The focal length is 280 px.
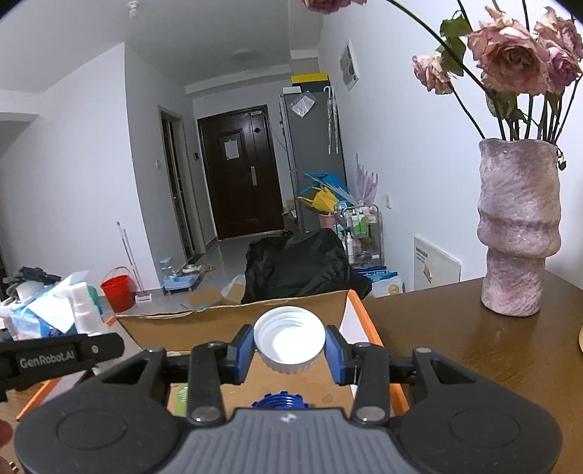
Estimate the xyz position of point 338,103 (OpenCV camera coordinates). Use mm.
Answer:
(454, -1333, 2528)

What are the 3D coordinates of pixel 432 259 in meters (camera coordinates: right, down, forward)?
(0.612, 0.084, 1.104)

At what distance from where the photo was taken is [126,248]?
95.77 inches

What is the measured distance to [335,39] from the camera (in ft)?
6.704

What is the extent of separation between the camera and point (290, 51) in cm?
310.6

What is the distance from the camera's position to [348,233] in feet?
6.047

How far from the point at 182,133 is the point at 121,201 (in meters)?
1.813

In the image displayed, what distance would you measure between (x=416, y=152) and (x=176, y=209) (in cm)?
300.6

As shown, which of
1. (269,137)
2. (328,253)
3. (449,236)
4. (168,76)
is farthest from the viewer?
(269,137)

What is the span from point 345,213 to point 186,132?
3.175 metres

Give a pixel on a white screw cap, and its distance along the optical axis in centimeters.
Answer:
(289, 338), 12.9 centimeters

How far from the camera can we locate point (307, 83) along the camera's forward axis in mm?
2713

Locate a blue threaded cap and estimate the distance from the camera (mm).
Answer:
[280,401], 225 mm

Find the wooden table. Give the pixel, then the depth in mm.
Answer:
(458, 352), 266 mm

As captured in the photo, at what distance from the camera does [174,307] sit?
2307 millimetres

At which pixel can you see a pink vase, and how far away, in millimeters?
[519,235], 265 millimeters

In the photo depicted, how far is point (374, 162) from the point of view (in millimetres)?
1812

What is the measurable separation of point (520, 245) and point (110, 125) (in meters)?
3.012

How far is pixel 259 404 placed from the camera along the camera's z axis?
220 millimetres

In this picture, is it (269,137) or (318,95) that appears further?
(269,137)
